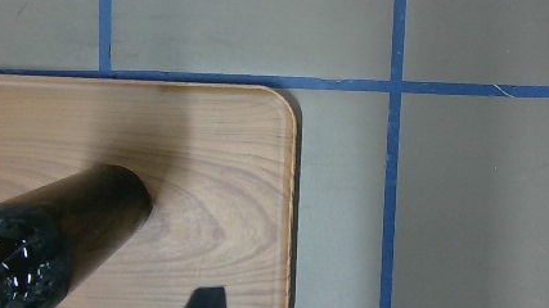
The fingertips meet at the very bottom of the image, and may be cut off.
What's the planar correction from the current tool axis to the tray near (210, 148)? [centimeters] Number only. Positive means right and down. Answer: -14.0, 3.3
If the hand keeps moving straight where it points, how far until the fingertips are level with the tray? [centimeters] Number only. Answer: 34.1
